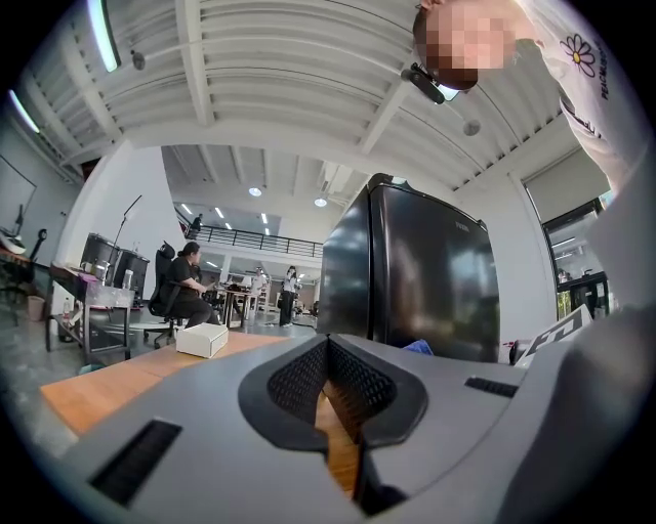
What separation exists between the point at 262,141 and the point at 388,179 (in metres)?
1.87

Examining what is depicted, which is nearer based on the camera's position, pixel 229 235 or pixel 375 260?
pixel 375 260

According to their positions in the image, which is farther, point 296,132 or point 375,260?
point 296,132

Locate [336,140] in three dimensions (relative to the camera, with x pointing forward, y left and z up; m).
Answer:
(1.614, -0.123, 1.452)

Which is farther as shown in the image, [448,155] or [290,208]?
[290,208]

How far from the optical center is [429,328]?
19.4cm

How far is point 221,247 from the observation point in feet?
17.58

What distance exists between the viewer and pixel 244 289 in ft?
10.34

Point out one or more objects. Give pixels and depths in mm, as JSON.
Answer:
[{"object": "mini fridge", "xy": [415, 271], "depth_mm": 211}, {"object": "white box", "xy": [202, 339], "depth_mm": 447}]

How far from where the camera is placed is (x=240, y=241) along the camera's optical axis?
5.72 metres

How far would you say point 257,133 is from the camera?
138.6 cm

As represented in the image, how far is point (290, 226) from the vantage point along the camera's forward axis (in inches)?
243.13

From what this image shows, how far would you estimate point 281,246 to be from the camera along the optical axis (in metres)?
5.91

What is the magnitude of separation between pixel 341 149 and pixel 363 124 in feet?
1.31

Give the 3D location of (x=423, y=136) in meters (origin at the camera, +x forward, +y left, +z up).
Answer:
(1.426, -1.201, 1.526)

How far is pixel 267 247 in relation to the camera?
5.76 meters

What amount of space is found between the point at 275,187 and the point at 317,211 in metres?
2.03

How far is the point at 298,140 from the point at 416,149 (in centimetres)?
152.7
